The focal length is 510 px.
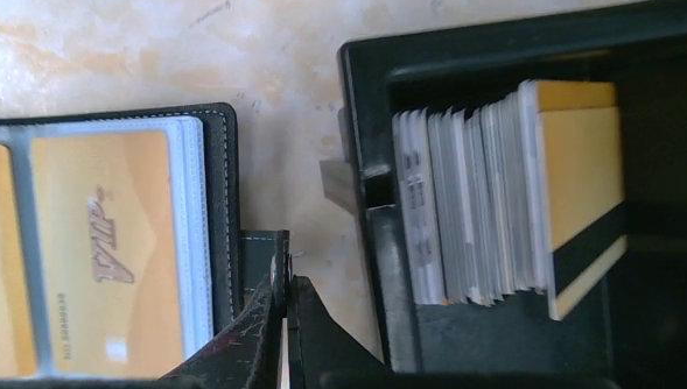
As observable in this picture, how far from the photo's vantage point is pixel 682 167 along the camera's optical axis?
6.83 inches

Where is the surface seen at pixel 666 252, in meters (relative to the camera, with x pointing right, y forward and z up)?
(0.113, 0.185, -0.021)

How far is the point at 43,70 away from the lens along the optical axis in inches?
6.92

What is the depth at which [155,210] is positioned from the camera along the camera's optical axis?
167 mm

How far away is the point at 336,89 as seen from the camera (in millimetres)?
193

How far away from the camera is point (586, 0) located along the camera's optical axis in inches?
8.13

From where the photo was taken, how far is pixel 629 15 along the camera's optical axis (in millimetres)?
126

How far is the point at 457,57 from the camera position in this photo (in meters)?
0.120

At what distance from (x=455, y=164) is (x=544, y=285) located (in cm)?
3.9

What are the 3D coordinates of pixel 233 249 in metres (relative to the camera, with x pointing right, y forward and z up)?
(-0.039, 0.177, -0.020)

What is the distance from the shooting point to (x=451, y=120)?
0.456 ft

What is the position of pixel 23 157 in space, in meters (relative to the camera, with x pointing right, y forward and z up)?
(-0.110, 0.165, 0.013)

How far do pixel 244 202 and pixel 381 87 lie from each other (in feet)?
0.300

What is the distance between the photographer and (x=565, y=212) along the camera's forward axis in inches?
5.55

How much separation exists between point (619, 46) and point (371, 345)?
0.441 ft

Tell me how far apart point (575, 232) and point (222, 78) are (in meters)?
0.129

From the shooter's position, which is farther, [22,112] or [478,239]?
[22,112]

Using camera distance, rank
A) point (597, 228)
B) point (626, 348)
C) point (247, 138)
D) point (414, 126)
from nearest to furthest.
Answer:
point (414, 126)
point (597, 228)
point (247, 138)
point (626, 348)

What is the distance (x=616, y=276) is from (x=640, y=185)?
0.041 m

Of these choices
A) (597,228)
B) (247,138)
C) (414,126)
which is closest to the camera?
(414,126)

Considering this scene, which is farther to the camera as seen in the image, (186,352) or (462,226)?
(186,352)

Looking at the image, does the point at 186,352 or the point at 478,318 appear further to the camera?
the point at 478,318

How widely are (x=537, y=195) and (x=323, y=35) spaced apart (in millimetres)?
102
